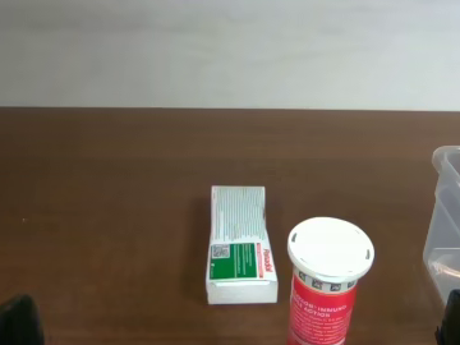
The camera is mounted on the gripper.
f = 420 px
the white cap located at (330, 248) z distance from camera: 162 millimeters
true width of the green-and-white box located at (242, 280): 45 millimeters
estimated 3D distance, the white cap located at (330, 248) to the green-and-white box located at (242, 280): 145 millimeters
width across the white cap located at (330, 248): 33 millimeters
